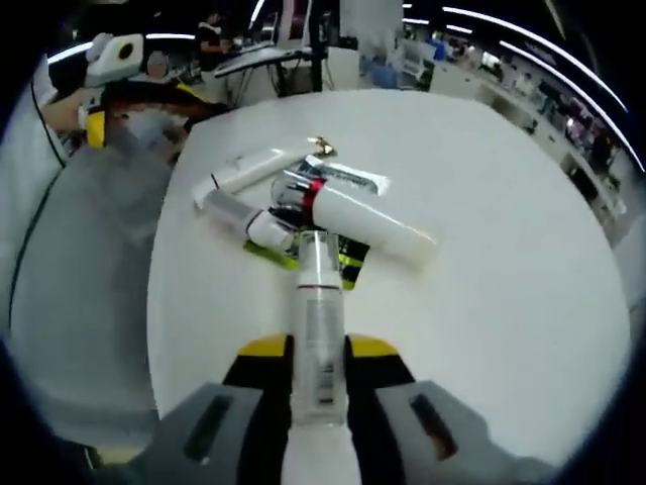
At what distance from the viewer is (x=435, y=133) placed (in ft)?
1.136

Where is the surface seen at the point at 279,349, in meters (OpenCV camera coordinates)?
(-0.020, 0.050, 0.089)

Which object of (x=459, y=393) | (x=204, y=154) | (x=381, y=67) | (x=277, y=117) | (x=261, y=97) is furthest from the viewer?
(x=381, y=67)

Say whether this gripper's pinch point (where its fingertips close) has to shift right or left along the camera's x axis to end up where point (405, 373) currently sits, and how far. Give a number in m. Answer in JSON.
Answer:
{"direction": "right", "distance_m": 0.022}

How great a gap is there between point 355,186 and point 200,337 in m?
0.236

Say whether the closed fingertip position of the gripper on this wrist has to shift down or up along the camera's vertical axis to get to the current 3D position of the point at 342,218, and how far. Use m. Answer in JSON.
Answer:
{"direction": "up", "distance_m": 0.076}

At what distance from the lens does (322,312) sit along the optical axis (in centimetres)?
10.8

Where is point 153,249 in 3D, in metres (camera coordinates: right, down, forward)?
(-0.218, 0.010, 0.213)

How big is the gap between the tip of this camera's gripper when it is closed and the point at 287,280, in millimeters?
76

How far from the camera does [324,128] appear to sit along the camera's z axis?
0.347 metres

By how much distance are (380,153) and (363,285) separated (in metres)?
0.216

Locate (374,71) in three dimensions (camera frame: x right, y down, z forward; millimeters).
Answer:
(869, -2749, 2519)

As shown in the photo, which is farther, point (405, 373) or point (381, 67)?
point (381, 67)

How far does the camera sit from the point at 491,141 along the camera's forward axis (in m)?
0.356

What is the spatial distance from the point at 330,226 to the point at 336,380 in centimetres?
13.9

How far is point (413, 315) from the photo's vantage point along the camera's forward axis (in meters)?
0.162

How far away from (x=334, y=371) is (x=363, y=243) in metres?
0.130

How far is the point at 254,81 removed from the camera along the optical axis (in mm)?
1390

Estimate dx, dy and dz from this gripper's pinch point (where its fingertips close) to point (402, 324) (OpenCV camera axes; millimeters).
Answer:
(57, 14, 31)

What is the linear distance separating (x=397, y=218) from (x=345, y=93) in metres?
0.496

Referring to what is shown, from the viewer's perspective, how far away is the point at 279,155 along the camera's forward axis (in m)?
0.270

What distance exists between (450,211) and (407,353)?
0.580 ft

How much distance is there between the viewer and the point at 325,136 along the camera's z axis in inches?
12.94

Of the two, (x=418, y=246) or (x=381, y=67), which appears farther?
(x=381, y=67)

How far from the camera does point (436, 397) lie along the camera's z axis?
1.85 inches

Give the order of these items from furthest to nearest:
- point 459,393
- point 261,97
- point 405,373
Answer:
1. point 261,97
2. point 459,393
3. point 405,373

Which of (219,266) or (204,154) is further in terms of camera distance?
(204,154)
